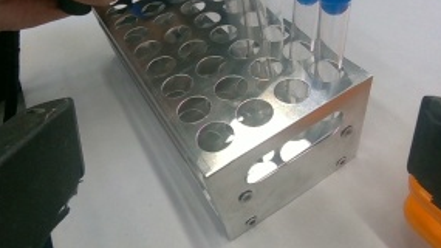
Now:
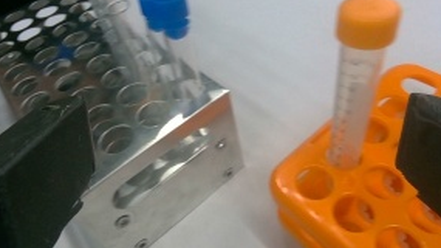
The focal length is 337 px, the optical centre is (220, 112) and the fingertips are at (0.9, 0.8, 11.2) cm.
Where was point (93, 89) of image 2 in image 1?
[221, 58]
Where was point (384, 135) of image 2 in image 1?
out of view
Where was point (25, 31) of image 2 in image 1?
out of view
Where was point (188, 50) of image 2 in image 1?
[344, 27]
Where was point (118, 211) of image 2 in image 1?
[246, 186]
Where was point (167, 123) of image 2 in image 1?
[308, 101]
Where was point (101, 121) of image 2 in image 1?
[234, 92]
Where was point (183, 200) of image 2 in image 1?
[297, 183]
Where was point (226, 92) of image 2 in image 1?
[370, 76]
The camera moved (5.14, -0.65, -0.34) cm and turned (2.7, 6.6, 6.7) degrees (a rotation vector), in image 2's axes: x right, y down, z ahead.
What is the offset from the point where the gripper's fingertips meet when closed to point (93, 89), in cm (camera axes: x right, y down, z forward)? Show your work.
Same point in image 1: (221, 58)
Lens distortion: small
With the camera's turn undone = (221, 58) rotated by (-2.7, -6.6, -6.7) degrees = (177, 76)
Shift in x = 177 - 93 = 84 px
Pixels from centre = 177 - 220 = -43 px
Depth = (focal length · move right - pixels from centre · move ahead) / shift = (337 · 5.14 - (-43) · (-0.34)) / 84 = (1732.18 - 14.62) / 84 = 1717.56 / 84 = 20.4 cm
Right of the camera = (x - centre x) · depth / focal length = (93 - 220) · 20.4 / 337 = -7.7 cm
Down from the camera = (y - centre y) · depth / focal length = (89 - 112) · 20.4 / 337 = -1.4 cm
From the fingertips = (right, down, depth) - fingertips = (-7.7, -1.4, 20.4) - (0.9, 0.8, 11.2) = (-8.6, -2.2, 9.2) cm
Would the fingertips close on that exact spot? no
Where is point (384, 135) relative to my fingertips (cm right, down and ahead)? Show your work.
Same point in image 1: out of view, so can't triangulate
Depth ≈ 17.8 cm
Right of the camera = (x - centre x) · depth / focal length = (384 - 220) · 17.8 / 337 = 8.7 cm
Down from the camera = (y - centre y) · depth / focal length = (135 - 112) · 17.8 / 337 = 1.2 cm
From the fingertips = (right, down, depth) - fingertips = (8.7, 1.2, 17.8) - (0.9, 0.8, 11.2) = (7.8, 0.4, 6.6) cm
Would the fingertips close on that exact spot? no
